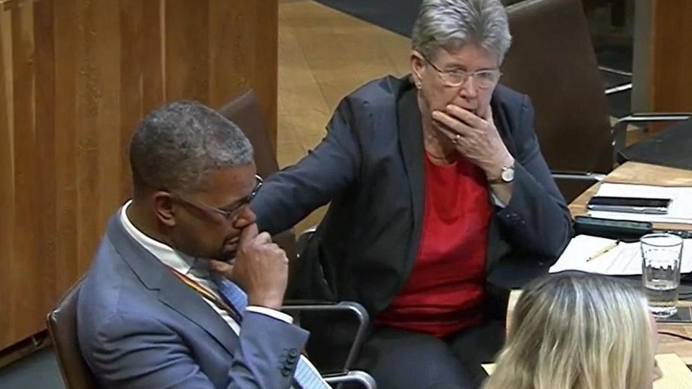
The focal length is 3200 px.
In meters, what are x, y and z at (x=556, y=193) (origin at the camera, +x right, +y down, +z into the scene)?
(0.45, 0.00, 6.89)

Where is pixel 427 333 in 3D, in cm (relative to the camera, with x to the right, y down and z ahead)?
(18, 30, 686)

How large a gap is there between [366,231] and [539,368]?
259cm

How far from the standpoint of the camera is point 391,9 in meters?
16.0

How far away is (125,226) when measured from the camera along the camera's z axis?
17.4 feet

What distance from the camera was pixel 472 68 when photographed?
260 inches

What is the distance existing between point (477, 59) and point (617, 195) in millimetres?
731

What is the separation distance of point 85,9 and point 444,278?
219 cm

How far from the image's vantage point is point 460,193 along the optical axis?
22.3ft

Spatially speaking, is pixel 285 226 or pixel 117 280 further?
pixel 285 226

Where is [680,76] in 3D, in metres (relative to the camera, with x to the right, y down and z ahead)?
(1.20, -0.42, 11.47)

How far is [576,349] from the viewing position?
4.23 meters

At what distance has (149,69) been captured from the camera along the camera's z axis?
30.3ft

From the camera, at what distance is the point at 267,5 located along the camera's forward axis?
10103 millimetres

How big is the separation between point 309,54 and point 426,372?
25.8 ft

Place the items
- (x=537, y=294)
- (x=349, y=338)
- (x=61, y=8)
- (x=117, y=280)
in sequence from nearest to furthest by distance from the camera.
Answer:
(x=537, y=294), (x=117, y=280), (x=349, y=338), (x=61, y=8)

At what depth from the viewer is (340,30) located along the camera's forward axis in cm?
1520

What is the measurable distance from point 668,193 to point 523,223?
68 cm

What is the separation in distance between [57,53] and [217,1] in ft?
4.05

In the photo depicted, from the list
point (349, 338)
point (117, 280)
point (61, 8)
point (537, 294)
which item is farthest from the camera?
point (61, 8)

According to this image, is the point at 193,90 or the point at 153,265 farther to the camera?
the point at 193,90

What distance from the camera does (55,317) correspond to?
504 centimetres

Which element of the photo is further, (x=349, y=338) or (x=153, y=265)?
(x=349, y=338)
